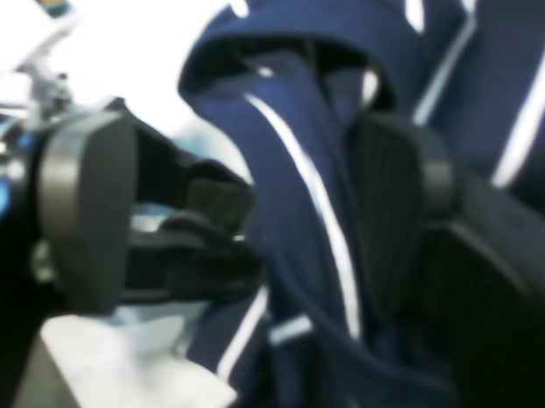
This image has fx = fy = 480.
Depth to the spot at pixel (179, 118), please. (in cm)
Approximately 26.6 cm.

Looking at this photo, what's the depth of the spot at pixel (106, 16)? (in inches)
Its depth is about 12.5 in.

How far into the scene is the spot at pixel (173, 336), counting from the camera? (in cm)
That's 23.5 cm.

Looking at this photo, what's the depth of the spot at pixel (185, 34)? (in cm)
Approximately 28.1 cm.

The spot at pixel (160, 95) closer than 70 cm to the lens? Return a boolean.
True

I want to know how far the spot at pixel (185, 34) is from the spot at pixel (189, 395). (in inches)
Just about 7.8 in.

